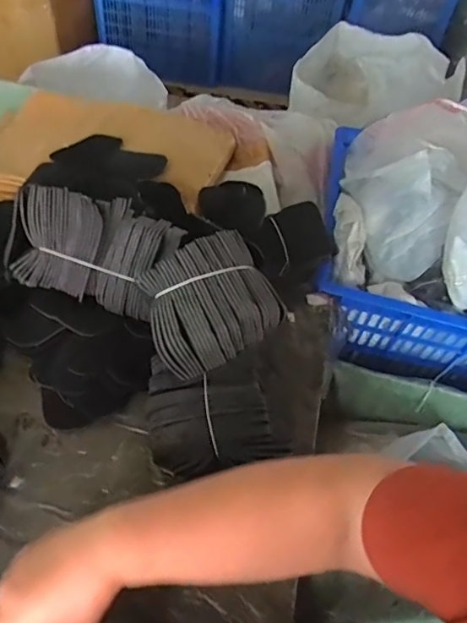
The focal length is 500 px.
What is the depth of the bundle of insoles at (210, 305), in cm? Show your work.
Edge pixels: (156, 354), (269, 281)
Real size ≈ 16.3 cm
Size in the image = sqrt((269 - 156)^2 + (354 - 281)^2) = 135 px
Depth = focal length * real size / size in the image = 500 * 16.3 / 135 = 60.4 cm
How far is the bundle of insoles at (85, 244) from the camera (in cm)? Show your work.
Edge pixels: (15, 201), (175, 250)
Real size ≈ 23.7 cm
Size in the image = sqrt((175 - 15)^2 + (250 - 201)^2) = 167 px
Depth = focal length * real size / size in the image = 500 * 23.7 / 167 = 71.0 cm
